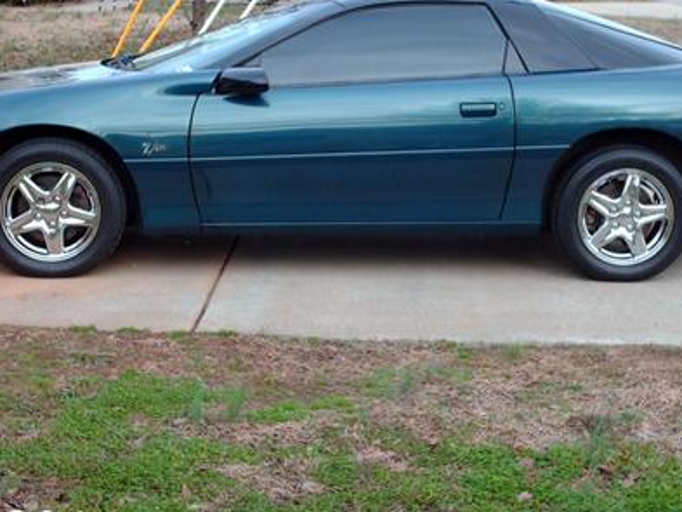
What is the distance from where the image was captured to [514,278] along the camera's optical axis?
730 centimetres

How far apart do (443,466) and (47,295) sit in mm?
2830

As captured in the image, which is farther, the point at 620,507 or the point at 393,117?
the point at 393,117

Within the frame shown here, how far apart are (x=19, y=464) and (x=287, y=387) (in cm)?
117

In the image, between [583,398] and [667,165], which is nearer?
[583,398]

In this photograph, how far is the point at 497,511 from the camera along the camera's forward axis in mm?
4380

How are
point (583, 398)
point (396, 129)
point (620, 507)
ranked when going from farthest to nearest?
point (396, 129), point (583, 398), point (620, 507)

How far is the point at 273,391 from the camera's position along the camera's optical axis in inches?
213

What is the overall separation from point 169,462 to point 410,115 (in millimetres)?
2894

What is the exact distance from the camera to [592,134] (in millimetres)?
7124

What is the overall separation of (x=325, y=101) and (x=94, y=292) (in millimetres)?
1457

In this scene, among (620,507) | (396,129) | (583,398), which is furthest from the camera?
(396,129)

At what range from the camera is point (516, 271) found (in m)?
7.45

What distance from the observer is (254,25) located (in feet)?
25.0

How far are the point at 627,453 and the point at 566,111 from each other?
268 cm

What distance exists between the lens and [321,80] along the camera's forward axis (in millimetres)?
7203

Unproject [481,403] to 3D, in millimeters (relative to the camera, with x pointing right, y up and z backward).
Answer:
(509, -534, -5252)

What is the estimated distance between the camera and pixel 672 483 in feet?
14.9

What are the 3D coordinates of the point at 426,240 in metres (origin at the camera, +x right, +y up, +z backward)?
(0.48, 0.09, -8.13)

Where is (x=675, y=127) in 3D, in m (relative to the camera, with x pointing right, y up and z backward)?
(1.66, 0.63, -7.12)

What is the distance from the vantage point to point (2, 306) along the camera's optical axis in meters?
6.69

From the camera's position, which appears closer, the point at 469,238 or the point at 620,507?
the point at 620,507

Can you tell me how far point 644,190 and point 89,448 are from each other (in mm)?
3492
